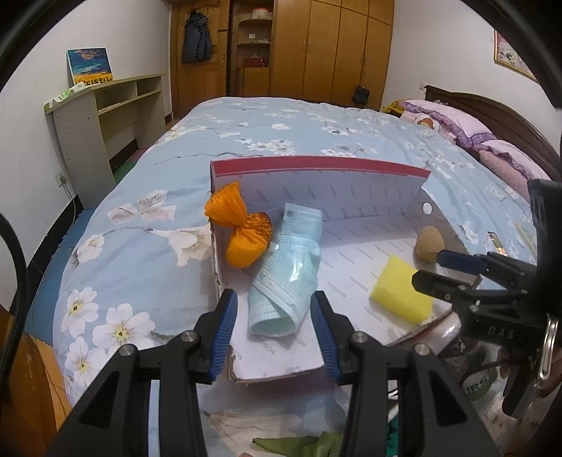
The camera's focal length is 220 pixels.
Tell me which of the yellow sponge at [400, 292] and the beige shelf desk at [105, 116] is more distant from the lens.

the beige shelf desk

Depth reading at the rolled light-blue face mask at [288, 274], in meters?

0.17 m

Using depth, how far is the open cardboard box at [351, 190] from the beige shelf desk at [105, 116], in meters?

1.80 m

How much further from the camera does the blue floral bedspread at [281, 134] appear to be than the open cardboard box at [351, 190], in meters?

0.27 m

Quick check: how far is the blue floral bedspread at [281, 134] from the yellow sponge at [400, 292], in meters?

0.47 m

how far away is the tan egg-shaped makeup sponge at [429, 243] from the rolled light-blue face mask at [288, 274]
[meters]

0.18 m

